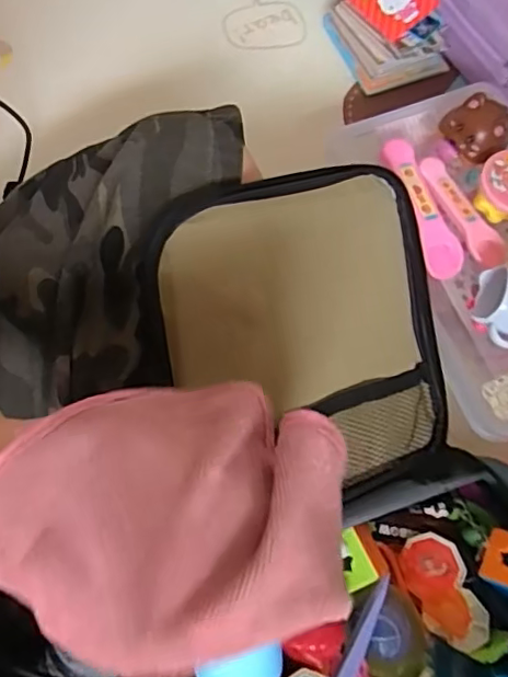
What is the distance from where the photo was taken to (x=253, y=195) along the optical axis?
14.83 inches

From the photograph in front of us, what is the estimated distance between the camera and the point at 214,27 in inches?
24.99

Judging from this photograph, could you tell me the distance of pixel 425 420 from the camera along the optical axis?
1.627ft

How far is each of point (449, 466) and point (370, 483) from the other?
0.197ft

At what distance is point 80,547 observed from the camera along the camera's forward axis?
0.637ft

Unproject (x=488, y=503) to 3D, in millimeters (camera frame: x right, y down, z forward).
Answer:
(178, 121, 523)

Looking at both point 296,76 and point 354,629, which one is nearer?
point 354,629

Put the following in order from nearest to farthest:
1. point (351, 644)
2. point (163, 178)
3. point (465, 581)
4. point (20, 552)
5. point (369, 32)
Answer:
point (20, 552) → point (163, 178) → point (351, 644) → point (465, 581) → point (369, 32)

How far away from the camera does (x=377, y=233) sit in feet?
1.513

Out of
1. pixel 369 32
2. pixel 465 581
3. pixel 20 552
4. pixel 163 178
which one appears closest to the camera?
pixel 20 552

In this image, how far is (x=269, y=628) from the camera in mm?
183

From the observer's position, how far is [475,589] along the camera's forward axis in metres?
0.485

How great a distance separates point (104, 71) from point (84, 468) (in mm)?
561

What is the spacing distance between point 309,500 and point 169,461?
45mm

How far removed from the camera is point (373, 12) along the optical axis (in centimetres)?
59.1

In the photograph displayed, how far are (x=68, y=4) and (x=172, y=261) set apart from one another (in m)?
0.489

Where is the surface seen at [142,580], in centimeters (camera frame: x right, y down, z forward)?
(-3.2, 6.6, 18.2)

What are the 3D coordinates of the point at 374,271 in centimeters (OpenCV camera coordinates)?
(8.9, -5.3, 46.6)

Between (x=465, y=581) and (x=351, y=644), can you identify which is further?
(x=465, y=581)

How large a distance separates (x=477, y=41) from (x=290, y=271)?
0.357 m

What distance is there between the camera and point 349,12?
1.956ft

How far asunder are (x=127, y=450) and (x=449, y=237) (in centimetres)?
37.5

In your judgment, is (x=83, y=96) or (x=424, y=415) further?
(x=83, y=96)
